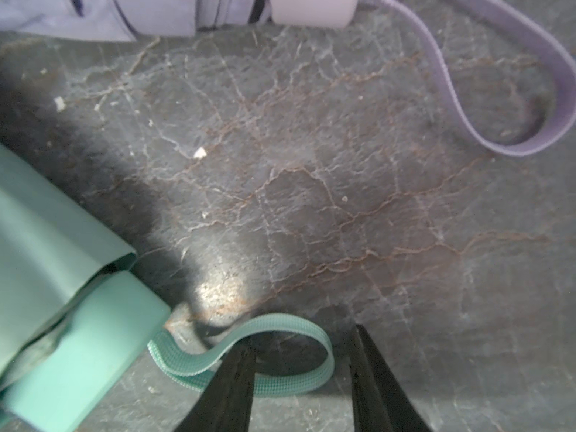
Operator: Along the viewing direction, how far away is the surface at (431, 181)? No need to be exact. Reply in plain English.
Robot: Somewhere near 8 cm.
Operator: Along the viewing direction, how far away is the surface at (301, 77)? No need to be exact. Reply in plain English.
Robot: Somewhere near 8 cm.
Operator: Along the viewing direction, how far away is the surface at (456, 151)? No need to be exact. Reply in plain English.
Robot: Somewhere near 8 cm.
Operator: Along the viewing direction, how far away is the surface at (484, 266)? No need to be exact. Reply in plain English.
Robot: Somewhere near 9 cm.
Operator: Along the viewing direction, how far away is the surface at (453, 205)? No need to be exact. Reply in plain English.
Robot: Somewhere near 9 cm.
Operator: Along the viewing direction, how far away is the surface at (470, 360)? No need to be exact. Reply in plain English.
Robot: Somewhere near 9 cm.
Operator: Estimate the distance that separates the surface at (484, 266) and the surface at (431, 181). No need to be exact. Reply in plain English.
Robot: Somewhere around 4 cm.
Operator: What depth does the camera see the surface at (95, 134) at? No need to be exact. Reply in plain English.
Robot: It's 9 cm away.
